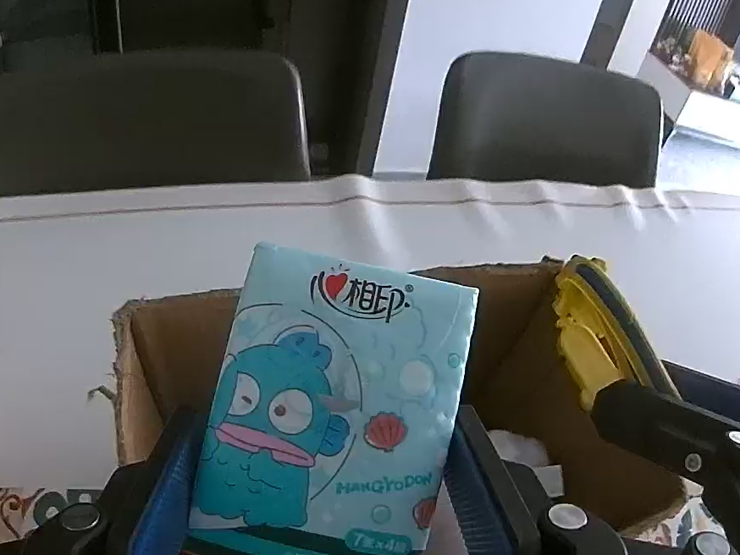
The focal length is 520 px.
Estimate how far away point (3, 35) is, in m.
1.091
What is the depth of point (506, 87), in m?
0.556
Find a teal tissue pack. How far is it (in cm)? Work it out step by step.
Pixel: (329, 426)
Edges: (214, 397), (447, 447)
Span in pixels = sqrt((447 - 214)^2 + (447 - 397)^2) = 238 px
True span: about 4.9 cm
Distance = focal length * true span / span in pixels = 520 * 4.9 / 238 = 10.7 cm
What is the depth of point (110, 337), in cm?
37.8
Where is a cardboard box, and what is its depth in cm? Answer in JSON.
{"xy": [169, 343], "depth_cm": 23.7}
